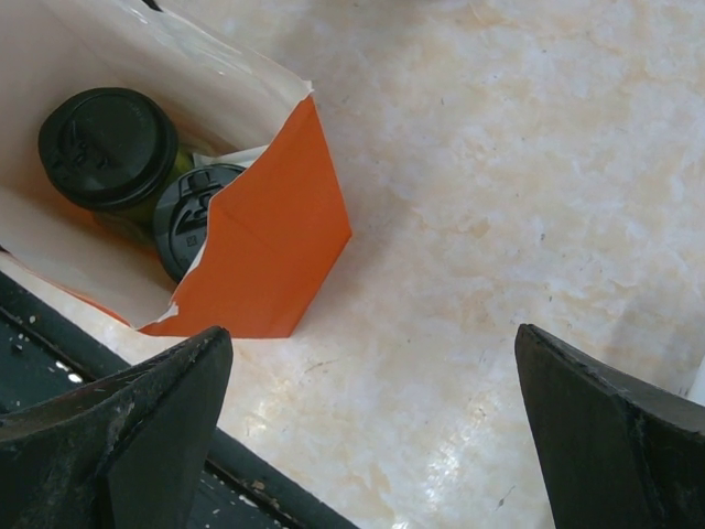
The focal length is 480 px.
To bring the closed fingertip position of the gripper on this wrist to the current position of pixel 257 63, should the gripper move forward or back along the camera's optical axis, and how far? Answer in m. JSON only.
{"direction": "forward", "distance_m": 0.044}

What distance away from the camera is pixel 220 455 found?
431 mm

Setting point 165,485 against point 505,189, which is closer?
point 165,485

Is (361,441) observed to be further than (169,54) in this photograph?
Yes

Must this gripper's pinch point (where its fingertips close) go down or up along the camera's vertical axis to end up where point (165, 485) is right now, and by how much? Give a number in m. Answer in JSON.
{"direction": "down", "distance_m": 0.026}

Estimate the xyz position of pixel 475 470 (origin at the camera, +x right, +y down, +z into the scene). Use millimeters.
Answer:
(107, 178, 404)

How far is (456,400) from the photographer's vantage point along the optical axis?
41.3 cm

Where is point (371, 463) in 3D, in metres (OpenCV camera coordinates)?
(0.017, 0.173, 0.412)

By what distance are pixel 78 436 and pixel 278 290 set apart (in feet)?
0.764

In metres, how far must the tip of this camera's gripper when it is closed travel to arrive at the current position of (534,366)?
0.049

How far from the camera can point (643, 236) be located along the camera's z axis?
0.417m

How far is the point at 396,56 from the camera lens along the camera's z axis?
45.5 centimetres

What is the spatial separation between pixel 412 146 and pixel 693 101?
272mm

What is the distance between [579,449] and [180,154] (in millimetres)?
329

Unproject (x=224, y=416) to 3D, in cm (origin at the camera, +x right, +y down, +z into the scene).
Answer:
(-11.2, 13.4, 42.7)

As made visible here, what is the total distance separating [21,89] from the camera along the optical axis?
0.311 metres

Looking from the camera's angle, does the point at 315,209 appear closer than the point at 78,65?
Yes

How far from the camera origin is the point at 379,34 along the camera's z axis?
1.507ft

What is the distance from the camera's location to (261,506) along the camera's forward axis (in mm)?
416

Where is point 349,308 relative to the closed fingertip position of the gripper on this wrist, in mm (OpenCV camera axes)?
(-8, 18, 281)

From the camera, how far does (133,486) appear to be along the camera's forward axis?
9.1cm

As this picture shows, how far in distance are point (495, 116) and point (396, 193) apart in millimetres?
120

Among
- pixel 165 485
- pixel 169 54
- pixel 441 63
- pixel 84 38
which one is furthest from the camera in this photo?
pixel 441 63

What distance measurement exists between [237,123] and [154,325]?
169 millimetres

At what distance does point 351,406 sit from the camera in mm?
419

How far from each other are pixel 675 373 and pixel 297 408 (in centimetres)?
33.7

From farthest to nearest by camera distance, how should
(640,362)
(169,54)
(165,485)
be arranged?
(640,362) → (169,54) → (165,485)
